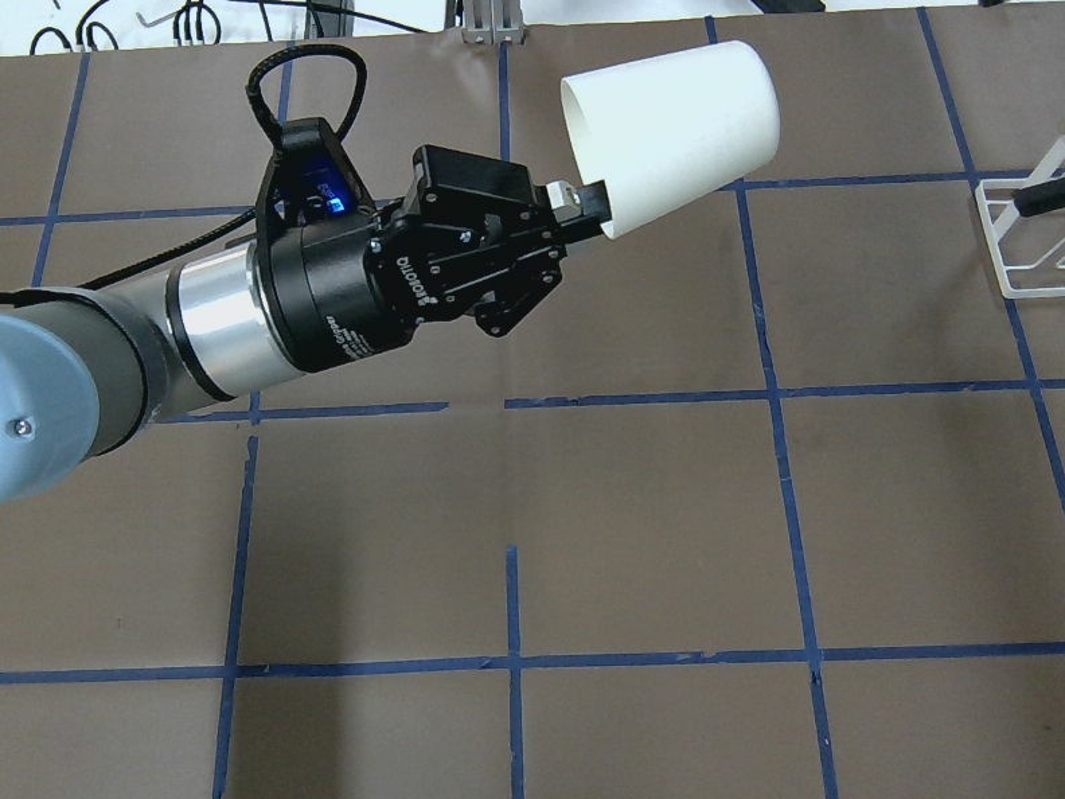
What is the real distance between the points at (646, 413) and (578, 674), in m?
0.246
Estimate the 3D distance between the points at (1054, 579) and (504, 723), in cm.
47.9
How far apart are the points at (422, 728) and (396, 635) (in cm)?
7.9
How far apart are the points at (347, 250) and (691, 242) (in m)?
0.570
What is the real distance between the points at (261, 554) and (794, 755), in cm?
47.6
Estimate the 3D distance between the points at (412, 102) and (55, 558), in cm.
59.8
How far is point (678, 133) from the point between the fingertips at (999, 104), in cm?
14.3
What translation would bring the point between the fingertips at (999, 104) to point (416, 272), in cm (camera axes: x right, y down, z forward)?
-26.0, 6.4, 6.2
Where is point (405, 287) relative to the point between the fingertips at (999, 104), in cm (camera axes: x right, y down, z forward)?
-26.6, 7.0, 7.0
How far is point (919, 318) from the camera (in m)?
0.899
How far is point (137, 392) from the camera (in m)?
0.443
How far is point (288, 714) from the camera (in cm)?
77.7
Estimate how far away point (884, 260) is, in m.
0.925
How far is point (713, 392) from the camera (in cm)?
87.4
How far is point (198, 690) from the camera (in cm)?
79.1
